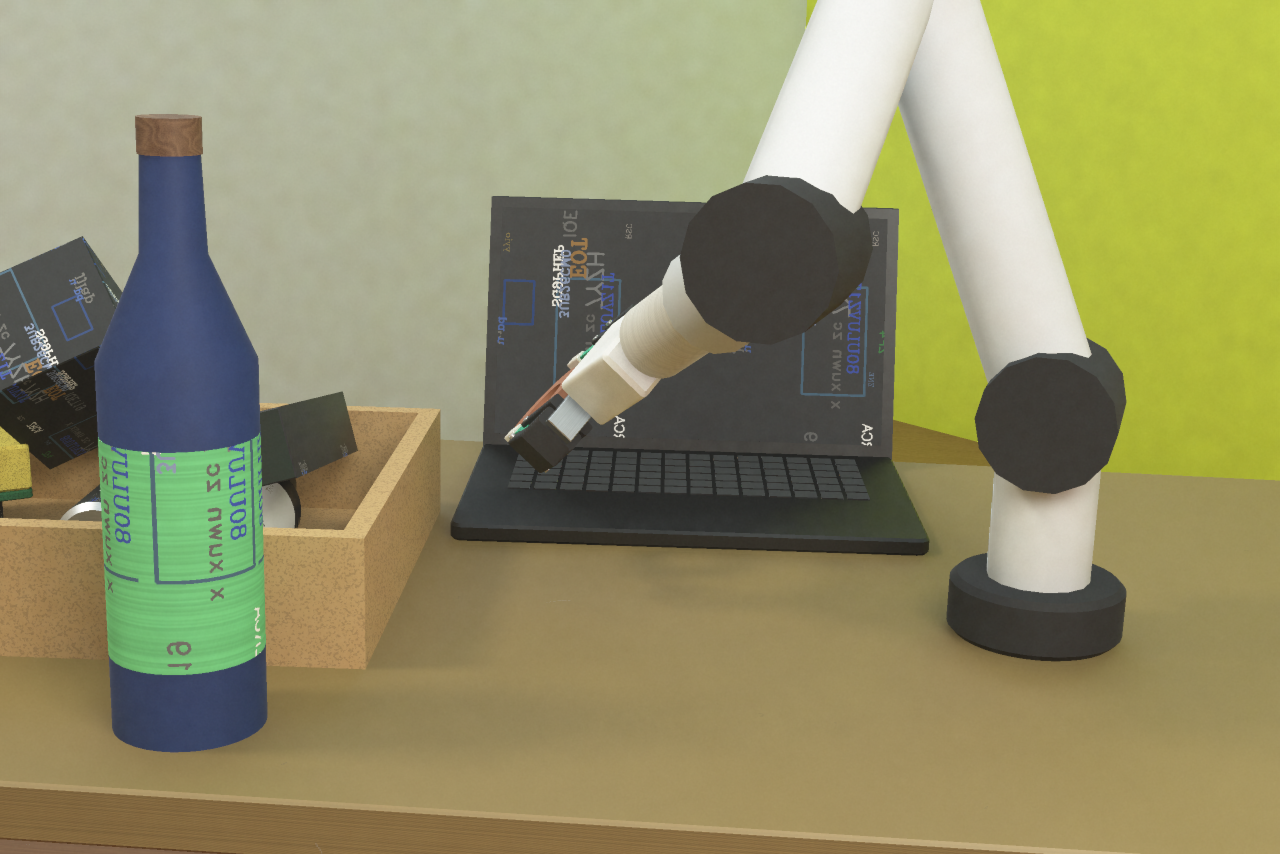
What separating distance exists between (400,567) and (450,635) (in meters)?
0.078

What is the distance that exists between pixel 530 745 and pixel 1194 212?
341.7 cm

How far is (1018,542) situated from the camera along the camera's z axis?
3.250ft

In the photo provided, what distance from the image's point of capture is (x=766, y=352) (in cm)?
137.0

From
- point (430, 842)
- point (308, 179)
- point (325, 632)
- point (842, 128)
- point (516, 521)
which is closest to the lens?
point (430, 842)

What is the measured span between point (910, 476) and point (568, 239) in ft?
1.084

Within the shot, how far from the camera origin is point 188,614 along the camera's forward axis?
2.680 feet

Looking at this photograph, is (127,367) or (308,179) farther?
(308,179)

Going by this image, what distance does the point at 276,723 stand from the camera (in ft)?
2.850

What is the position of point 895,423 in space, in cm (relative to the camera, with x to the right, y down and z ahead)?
(69.4, -1.0, 467.5)

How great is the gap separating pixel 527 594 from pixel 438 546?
111mm

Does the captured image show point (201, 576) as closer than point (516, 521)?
Yes

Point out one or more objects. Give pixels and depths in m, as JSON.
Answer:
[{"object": "bottle", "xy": [180, 474], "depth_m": 0.800}, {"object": "box", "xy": [53, 349], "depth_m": 1.033}]

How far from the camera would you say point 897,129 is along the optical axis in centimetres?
456.6

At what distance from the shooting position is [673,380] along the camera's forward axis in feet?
4.495

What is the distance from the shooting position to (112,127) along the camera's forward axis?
3526 millimetres

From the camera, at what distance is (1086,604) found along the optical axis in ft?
3.204

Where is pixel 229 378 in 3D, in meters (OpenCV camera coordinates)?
(-0.192, -0.023, 0.803)
